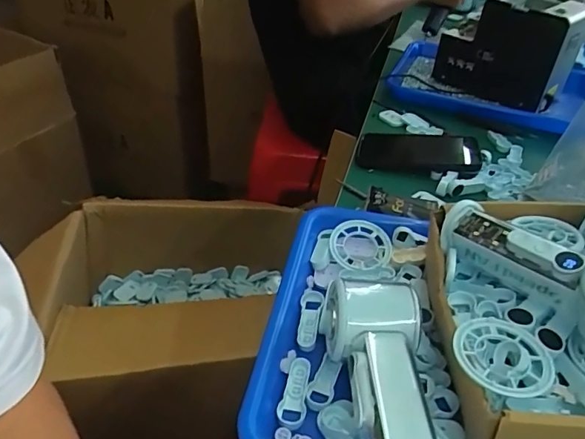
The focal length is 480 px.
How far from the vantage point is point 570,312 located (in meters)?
0.285

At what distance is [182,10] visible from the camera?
124.2 cm

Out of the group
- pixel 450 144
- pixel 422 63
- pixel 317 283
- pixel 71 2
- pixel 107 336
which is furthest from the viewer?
pixel 71 2

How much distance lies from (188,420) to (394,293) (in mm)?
298

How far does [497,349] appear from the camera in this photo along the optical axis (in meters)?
0.287

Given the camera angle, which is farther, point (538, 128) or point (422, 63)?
point (422, 63)

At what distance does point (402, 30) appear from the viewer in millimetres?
993

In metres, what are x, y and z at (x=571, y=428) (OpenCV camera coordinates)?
(0.143, 0.108, 0.236)

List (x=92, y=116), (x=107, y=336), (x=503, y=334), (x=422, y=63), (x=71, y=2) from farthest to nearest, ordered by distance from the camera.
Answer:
(x=92, y=116) > (x=71, y=2) > (x=422, y=63) > (x=107, y=336) > (x=503, y=334)

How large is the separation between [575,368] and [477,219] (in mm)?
114

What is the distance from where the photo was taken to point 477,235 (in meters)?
0.327

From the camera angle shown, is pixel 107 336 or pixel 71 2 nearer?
pixel 107 336

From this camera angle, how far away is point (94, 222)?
78.7cm

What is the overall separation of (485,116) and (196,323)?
19.64 inches

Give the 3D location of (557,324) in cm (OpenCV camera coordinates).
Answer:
(17.1, 6.8, 29.8)

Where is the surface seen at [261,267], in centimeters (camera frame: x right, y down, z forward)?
(-6.0, 9.3, 93.3)

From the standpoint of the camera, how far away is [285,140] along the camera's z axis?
110.5 cm

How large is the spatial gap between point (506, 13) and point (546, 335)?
48.3 centimetres

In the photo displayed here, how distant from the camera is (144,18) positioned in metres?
1.273

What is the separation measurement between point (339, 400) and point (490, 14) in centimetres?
57.0

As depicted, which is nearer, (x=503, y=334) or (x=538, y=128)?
(x=503, y=334)

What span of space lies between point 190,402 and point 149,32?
1.075m

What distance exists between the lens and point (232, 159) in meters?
1.454
